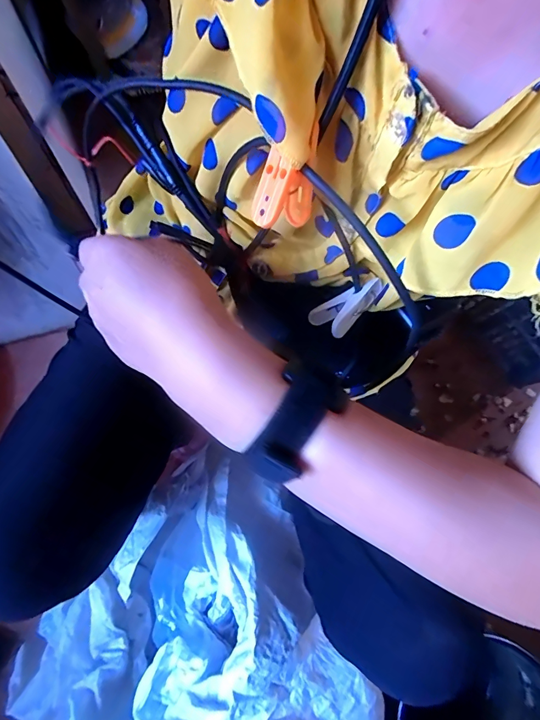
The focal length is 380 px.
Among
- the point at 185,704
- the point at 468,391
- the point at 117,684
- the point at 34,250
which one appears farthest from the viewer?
the point at 468,391

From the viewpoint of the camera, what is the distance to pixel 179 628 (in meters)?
0.48

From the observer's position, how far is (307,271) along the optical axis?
284 millimetres

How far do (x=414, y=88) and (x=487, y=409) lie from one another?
0.76 m

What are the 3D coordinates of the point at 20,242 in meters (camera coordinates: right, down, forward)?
(-0.426, -0.200, 0.644)

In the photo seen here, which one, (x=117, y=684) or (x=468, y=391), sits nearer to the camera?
(x=117, y=684)

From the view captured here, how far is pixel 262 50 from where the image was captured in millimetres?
152

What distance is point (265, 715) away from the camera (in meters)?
0.44

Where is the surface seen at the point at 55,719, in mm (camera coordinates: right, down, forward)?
(-275, 461, 485)

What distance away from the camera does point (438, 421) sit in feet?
2.54

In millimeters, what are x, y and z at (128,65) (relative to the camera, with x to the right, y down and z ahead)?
(-298, -621, 798)

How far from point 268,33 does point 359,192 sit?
103 millimetres

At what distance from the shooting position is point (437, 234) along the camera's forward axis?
0.20 meters

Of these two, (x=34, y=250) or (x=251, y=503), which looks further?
(x=34, y=250)

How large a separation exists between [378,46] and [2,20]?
30.00 inches

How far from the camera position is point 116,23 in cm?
77.6

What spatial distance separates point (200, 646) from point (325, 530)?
247 millimetres

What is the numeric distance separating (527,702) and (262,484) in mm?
569

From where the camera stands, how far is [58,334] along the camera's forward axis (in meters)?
0.80

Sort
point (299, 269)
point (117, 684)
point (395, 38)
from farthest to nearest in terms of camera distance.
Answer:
point (117, 684) > point (299, 269) > point (395, 38)

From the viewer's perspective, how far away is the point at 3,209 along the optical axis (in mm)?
600

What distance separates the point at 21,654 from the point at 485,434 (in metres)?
0.87

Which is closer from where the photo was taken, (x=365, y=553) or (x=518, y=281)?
(x=518, y=281)
